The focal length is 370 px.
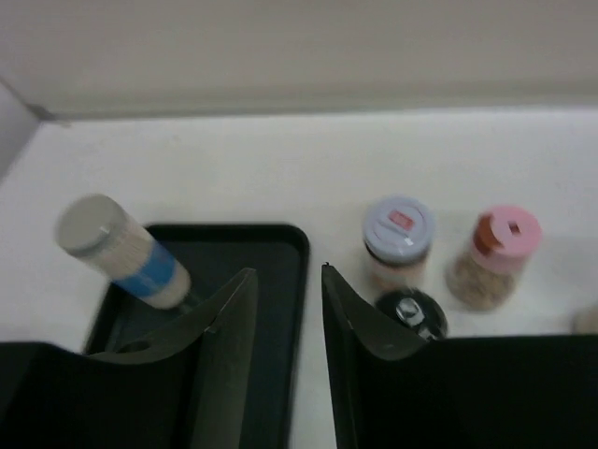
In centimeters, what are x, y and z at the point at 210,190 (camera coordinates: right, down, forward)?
(-12.4, -5.2, 50.8)

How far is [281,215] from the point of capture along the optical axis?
46.4 centimetres

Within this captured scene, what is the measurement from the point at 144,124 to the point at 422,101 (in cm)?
44.5

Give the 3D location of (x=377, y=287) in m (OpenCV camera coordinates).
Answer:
(0.078, 0.061, 0.377)

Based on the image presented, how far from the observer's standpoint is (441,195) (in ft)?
1.42

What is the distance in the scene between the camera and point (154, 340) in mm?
81

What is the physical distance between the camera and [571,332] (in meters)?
0.33

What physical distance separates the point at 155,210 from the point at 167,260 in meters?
0.14

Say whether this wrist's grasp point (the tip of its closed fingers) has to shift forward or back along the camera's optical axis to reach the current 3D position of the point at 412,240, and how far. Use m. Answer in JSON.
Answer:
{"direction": "forward", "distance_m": 0.159}

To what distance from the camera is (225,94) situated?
577 millimetres

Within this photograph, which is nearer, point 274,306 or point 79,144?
point 274,306

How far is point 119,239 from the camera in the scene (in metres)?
0.32

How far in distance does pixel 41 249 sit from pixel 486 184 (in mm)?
596

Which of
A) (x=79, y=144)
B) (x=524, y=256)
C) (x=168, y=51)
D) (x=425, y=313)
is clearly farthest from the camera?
(x=79, y=144)

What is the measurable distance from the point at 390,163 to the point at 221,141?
25.2 cm

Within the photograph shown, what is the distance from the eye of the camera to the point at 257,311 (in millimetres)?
404

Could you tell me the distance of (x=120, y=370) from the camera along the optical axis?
2.04 inches

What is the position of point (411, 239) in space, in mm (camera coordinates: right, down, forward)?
(93, 10, 309)

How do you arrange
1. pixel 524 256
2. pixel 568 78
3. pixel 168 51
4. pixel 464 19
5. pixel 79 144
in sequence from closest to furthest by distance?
pixel 524 256, pixel 464 19, pixel 568 78, pixel 168 51, pixel 79 144

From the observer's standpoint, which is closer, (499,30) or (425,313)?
(425,313)

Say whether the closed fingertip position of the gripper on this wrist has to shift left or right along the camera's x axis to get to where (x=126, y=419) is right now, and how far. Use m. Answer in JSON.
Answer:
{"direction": "left", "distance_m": 0.023}

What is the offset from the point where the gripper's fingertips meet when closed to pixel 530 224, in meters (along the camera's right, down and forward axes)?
(0.183, -0.022, 0.134)

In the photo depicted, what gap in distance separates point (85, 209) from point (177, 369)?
11.90 inches

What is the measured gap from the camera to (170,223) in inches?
19.35

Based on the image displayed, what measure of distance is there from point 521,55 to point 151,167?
0.52 metres

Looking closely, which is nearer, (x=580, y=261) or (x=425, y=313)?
(x=425, y=313)

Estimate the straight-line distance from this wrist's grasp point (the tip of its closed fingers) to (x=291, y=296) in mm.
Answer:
262
